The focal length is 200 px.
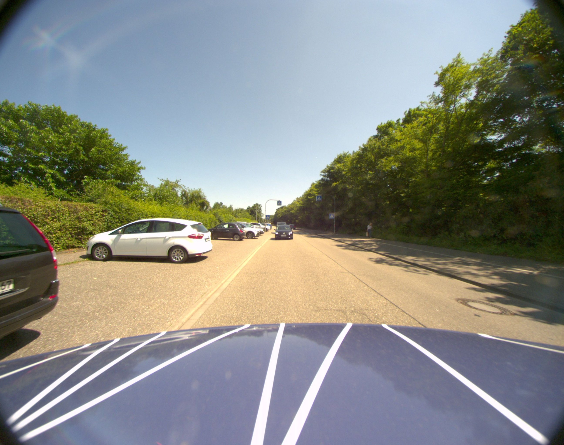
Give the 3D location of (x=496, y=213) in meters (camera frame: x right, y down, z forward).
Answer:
(11.06, -0.58, 10.28)

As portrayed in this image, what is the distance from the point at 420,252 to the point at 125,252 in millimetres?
14009

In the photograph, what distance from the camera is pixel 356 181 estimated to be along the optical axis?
25.3 meters

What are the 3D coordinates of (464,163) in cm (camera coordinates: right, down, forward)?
(1279, -430, 1395)

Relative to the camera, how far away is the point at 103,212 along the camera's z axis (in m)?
9.50

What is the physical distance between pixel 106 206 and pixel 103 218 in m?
0.78

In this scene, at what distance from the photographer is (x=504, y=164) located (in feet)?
43.1

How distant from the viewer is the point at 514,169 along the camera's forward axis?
11025 millimetres

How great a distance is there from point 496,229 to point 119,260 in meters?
17.0

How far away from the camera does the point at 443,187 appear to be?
15.3 m

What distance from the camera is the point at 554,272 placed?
6523 mm

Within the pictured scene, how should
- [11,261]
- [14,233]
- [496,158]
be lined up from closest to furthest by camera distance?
[11,261] → [14,233] → [496,158]

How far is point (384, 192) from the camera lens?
67.3ft

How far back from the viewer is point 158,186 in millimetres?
28736

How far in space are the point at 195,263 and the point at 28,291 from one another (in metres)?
5.77

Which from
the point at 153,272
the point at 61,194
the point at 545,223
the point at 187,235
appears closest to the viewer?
the point at 153,272

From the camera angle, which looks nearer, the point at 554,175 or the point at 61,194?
the point at 554,175

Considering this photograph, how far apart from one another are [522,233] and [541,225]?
34.1 inches

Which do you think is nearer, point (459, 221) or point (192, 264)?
point (192, 264)

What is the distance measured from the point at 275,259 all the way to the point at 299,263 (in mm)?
1402

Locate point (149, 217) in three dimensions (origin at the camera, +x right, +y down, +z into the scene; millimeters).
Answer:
(-8384, -477, 12387)

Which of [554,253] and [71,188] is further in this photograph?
[71,188]

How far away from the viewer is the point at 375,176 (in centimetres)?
2148
